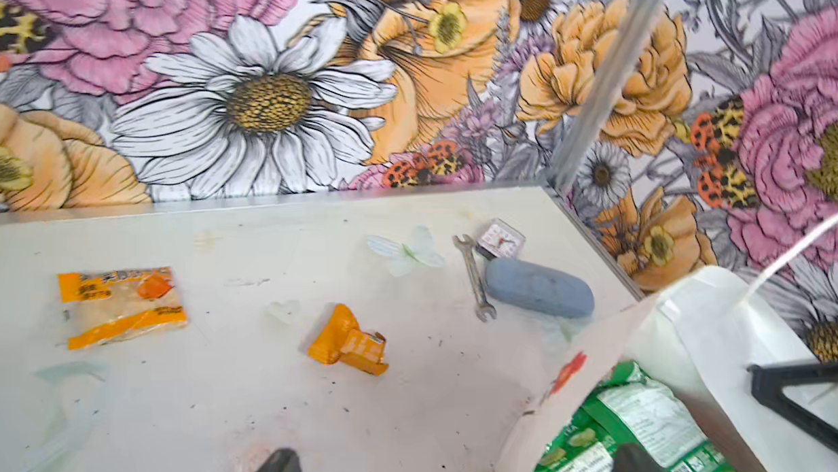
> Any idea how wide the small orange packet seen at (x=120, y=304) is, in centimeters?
approximately 6 centimeters
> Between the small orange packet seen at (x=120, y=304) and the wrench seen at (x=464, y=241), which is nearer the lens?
the small orange packet
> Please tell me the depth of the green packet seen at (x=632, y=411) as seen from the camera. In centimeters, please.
approximately 30 centimeters
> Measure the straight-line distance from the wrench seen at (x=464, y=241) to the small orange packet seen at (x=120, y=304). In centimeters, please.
approximately 42 centimeters
